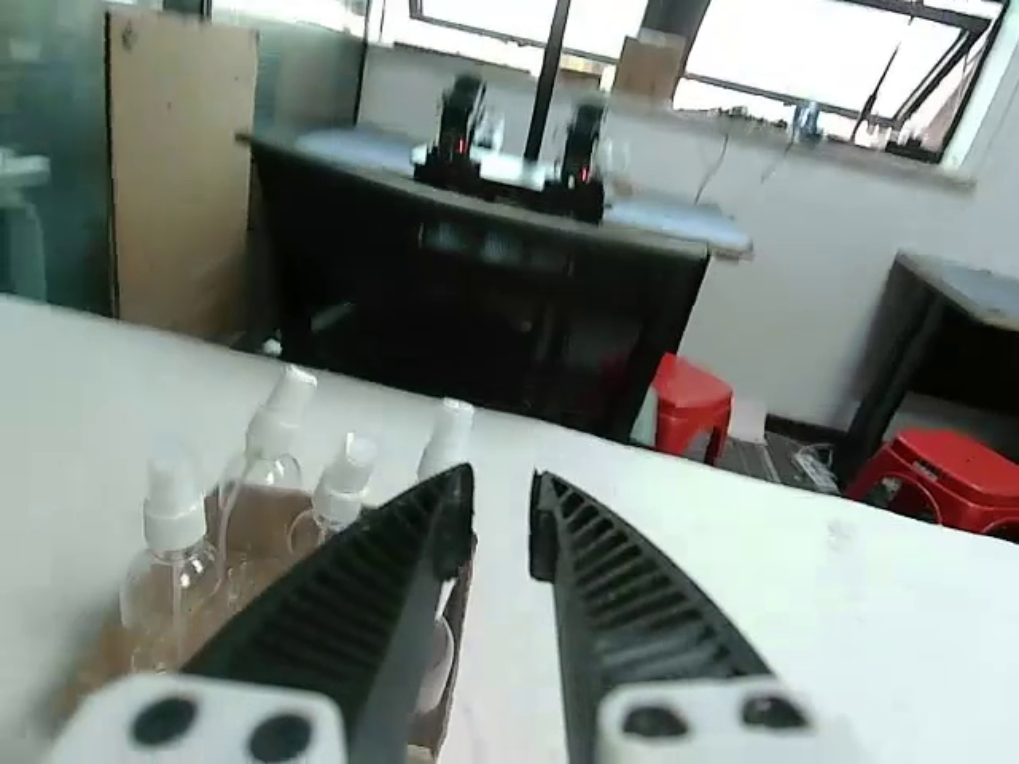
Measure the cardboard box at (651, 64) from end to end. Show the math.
Real span ≈ 16.6 cm
Endpoints: (619, 57), (681, 71)
Span in pixels = √((681 - 619)² + (71 - 57)²) = 64 px
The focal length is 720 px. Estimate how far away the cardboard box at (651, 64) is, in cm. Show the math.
Depth = focal length · real span / span in pixels = 720 · 16.6 / 64 = 186.8 cm
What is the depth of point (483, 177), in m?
1.239
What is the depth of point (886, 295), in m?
2.044
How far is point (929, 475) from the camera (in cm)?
145.5
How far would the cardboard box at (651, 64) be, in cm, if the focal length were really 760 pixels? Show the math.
Depth = focal length · real span / span in pixels = 760 · 16.6 / 64 = 197.1 cm
